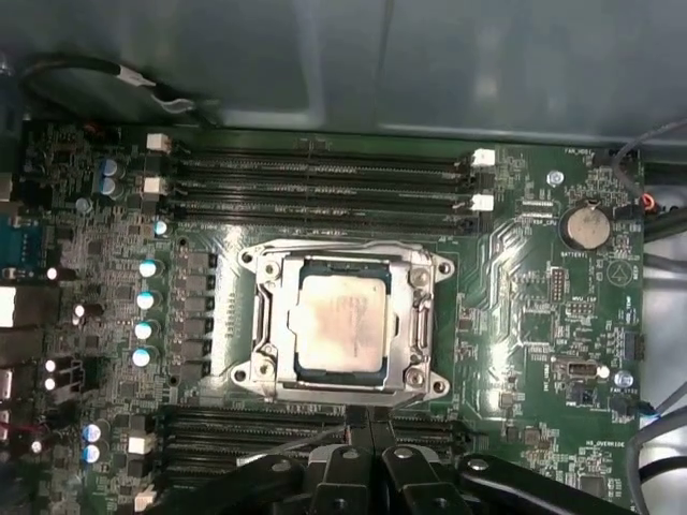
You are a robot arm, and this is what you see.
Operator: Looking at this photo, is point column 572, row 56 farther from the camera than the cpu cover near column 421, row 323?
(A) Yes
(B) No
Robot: B
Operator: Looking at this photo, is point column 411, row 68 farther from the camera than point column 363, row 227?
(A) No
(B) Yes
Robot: A
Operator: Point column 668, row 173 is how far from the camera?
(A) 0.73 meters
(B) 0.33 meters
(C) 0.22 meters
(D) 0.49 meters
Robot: C
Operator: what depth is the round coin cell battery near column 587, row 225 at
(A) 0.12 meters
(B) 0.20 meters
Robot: B
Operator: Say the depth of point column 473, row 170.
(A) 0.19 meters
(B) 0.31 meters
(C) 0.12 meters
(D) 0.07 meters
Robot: A
